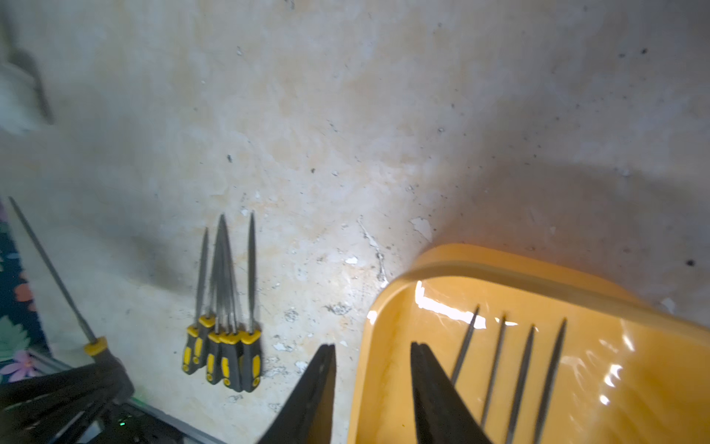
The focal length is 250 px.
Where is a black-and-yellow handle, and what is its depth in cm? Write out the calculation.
Location: (250, 361)
Edge pixels: (249, 392), (251, 334)
Apparent span = √((251 − 249)² + (392 − 334)²) = 58 px
Physical span ≈ 5.9 cm
Distance from the camera = focal length × physical span / apparent span = 250 × 5.9 / 58 = 25.4 cm
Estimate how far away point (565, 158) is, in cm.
14.4
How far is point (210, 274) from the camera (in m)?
0.262
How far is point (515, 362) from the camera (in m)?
0.174
